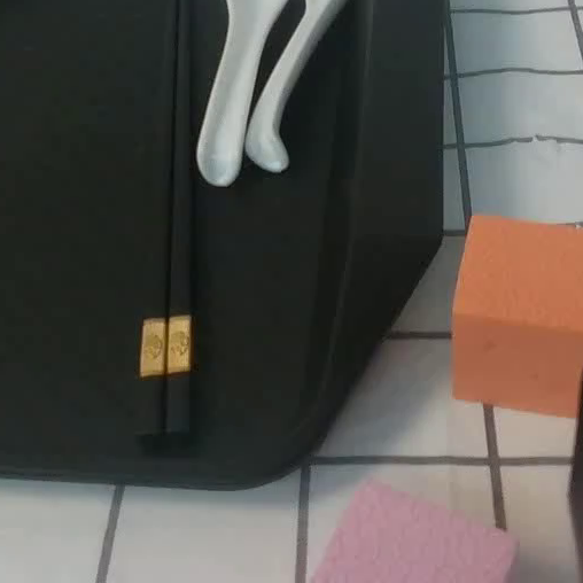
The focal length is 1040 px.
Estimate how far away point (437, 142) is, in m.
0.319
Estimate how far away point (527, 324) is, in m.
0.258
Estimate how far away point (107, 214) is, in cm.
35.0
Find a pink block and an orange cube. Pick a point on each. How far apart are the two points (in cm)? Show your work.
Pink block: pixel (404, 550), depth ~ 21.8 cm
Orange cube: pixel (527, 308), depth ~ 26.1 cm
Difference across the image ~ 5.8 cm
Depth difference = 26.1 - 21.8 = 4.3 cm
Total distance = sqrt(difference across the image**2 + depth difference**2) = sqrt(5.8**2 + 4.3**2) = 7.2 cm
